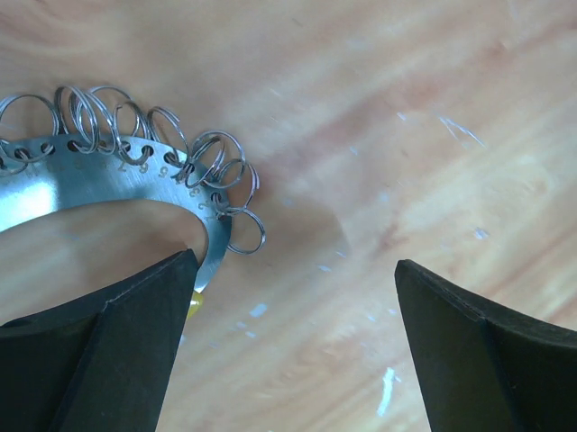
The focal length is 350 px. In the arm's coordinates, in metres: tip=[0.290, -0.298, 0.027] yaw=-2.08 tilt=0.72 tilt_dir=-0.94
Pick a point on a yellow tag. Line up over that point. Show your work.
Yellow tag: pixel (196, 301)
Going straight down, the gripper lands at: (280, 250)
Error right in the picture ≈ -0.038 m
Error up in the picture ≈ -0.020 m
Picture right, in the arm's axes = (cos(yaw), sin(yaw)) = (cos(-2.08), sin(-2.08)) = (-0.487, -0.873)
Picture up, in the arm's axes = (-sin(yaw), cos(yaw)) = (0.873, -0.487)
Move = error right × picture right + error up × picture up = -0.038 × (-0.487, -0.873) + (-0.020) × (0.873, -0.487) = (0.001, 0.043) m
Goal = tip + move = (0.290, -0.298) + (0.001, 0.043) = (0.291, -0.255) m
Length of the move = √(0.001² + 0.043²) = 0.043 m
Lined up before moving (within 0.02 m)? 0.043 ≥ 0.02, so no
